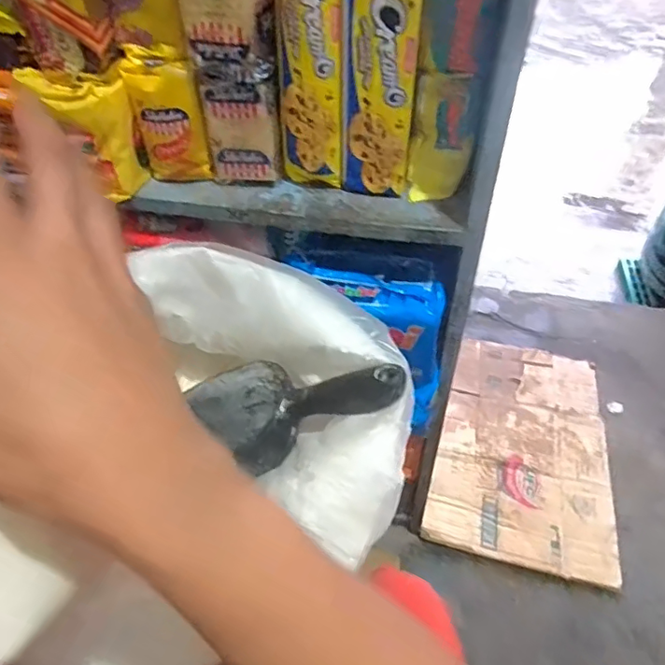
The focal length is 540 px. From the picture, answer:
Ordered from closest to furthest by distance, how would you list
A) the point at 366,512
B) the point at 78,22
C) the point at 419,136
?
the point at 366,512 < the point at 78,22 < the point at 419,136

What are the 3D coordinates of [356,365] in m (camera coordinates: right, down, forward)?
(0.017, 0.025, 0.412)

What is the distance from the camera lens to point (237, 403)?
0.50m

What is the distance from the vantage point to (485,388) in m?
1.13

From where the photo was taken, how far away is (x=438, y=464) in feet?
3.25

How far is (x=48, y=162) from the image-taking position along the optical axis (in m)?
0.18

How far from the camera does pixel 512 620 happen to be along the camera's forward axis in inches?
33.71

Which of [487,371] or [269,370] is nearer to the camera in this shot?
[269,370]

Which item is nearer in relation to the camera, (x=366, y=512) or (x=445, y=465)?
(x=366, y=512)

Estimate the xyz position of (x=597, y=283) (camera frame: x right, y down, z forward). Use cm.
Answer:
(75.2, -14.0, 159.0)

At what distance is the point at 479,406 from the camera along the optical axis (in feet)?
3.59

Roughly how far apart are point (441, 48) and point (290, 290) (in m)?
0.22

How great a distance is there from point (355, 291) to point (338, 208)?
84 millimetres

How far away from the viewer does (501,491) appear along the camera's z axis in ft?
3.17

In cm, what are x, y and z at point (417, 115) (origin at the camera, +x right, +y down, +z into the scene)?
(7.2, -18.5, 46.7)

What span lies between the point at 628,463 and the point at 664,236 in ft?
2.14

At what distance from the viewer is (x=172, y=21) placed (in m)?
0.42

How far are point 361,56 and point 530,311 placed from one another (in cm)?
101.0

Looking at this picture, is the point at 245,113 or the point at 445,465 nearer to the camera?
the point at 245,113

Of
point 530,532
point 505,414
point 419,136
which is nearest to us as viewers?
point 419,136

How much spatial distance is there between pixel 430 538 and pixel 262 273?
63.9cm

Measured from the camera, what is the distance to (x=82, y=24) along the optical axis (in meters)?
0.41

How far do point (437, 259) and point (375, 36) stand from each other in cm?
21.3
